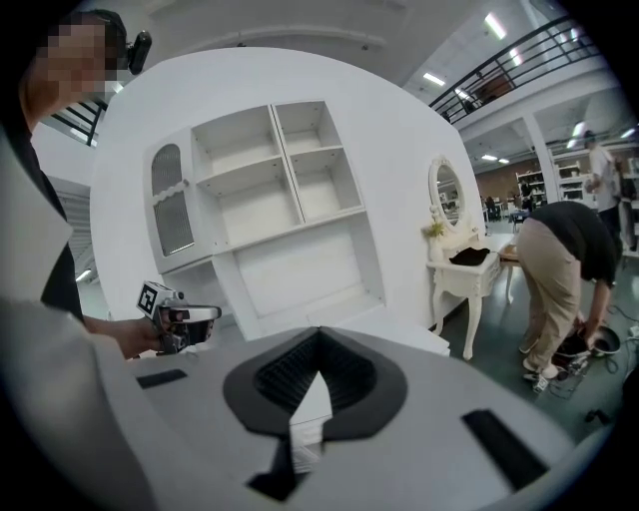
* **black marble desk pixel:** No black marble desk in this image.
